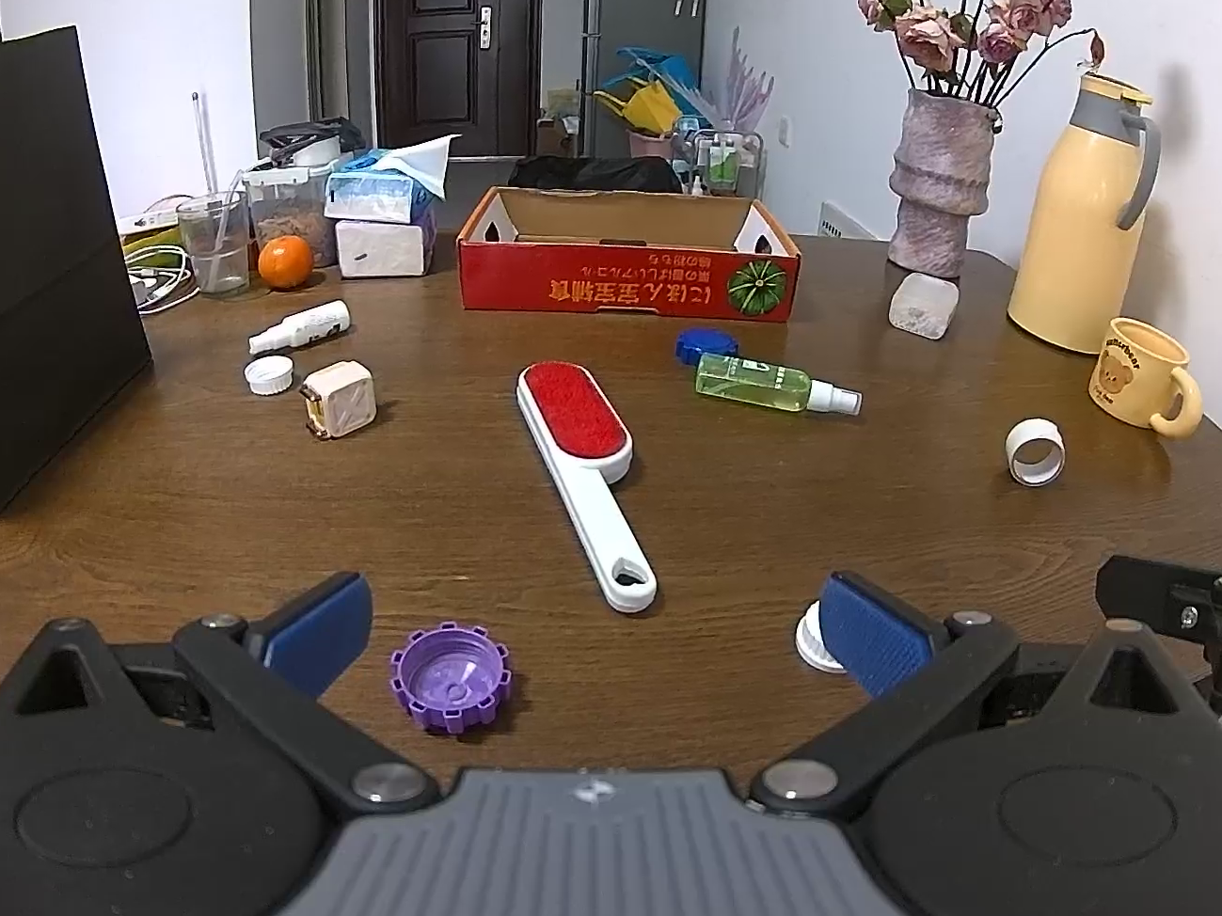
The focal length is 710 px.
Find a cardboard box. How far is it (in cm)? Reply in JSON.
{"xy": [551, 251], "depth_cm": 64.0}
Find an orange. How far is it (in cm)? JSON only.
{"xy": [284, 263], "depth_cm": 69.8}
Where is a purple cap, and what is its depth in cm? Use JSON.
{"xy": [452, 680], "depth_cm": 30.6}
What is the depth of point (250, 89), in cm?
245.4
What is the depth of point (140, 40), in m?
2.22
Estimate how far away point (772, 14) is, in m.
2.08
